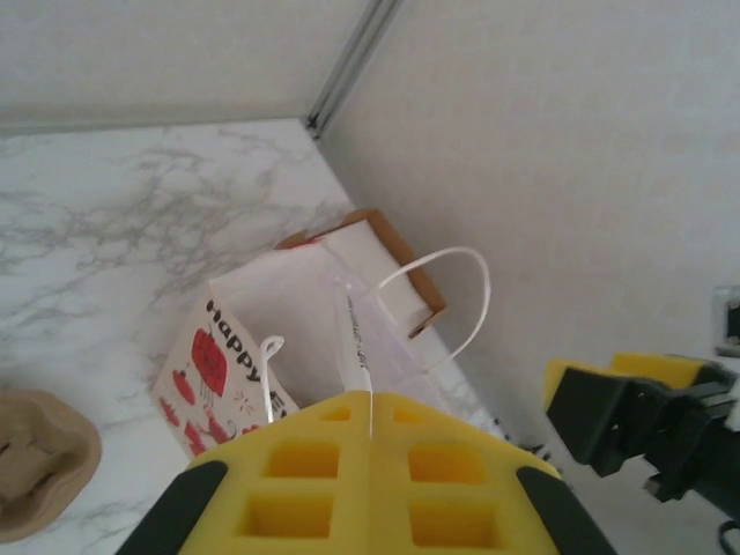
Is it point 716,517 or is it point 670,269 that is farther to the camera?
point 716,517

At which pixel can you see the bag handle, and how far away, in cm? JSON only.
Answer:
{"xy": [485, 272], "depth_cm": 73.1}

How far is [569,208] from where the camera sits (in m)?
0.617

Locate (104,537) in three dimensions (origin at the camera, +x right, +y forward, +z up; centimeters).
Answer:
(-24.3, 41.2, -24.1)

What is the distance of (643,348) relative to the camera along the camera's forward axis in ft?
1.957

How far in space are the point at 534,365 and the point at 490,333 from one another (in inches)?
3.41

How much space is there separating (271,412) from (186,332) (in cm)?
10.2

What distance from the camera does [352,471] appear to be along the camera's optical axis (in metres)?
0.063

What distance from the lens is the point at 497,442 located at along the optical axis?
71 mm

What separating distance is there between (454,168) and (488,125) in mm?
87

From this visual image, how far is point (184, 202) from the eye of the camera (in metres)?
0.635

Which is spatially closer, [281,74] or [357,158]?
[281,74]

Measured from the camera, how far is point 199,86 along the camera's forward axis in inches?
26.89

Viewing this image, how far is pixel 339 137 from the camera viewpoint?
35.24 inches

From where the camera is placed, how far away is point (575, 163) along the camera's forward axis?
595mm

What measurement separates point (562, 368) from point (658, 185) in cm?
37.5

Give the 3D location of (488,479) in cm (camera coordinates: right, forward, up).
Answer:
(1.6, 6.1, -2.8)

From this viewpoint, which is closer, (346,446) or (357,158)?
(346,446)
